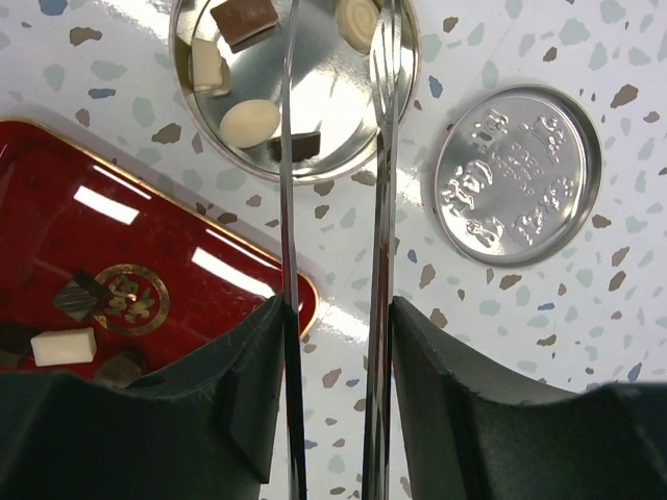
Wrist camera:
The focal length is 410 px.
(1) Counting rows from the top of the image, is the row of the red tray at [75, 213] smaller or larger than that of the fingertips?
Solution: smaller
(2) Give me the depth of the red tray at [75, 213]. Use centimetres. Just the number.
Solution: 27
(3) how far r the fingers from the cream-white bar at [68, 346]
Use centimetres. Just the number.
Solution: 23
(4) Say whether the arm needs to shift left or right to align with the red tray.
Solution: left
